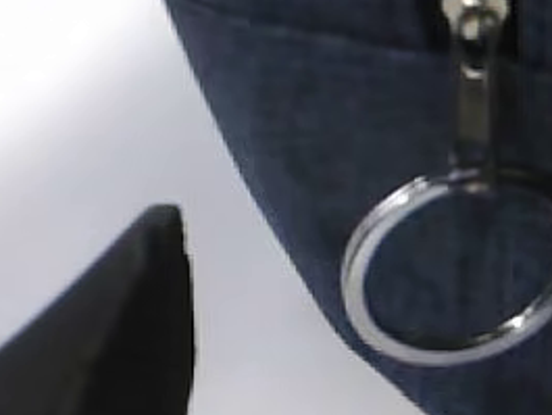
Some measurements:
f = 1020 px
In camera coordinates, point 51,249 has a depth of 23.8 cm.
The distance of point 161,330 from point 319,345 is about 9.1 cm.
The estimated depth of point 115,207 from the camera is 24.1 cm.
From the viewpoint of this photo, point 98,7 is 29.5 cm away.
Judging by eye, point 148,167 is 24.5 cm from the camera.
From the viewpoint of this photo, point 161,330 is 10.8 cm away.
